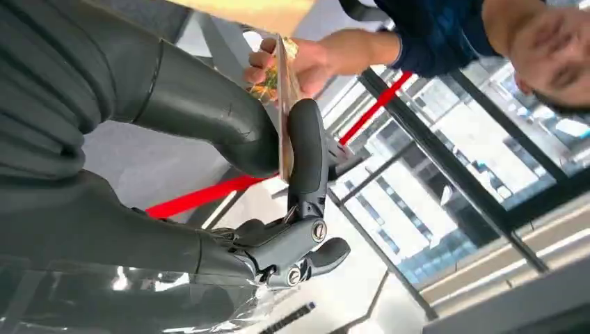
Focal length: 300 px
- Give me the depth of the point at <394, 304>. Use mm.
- 3502 millimetres
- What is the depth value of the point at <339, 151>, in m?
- 1.337 metres
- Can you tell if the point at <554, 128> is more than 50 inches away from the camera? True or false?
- true
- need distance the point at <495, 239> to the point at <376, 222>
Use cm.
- 127.2 centimetres
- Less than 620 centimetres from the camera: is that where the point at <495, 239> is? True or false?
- true
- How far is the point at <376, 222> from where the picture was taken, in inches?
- 148.8 inches
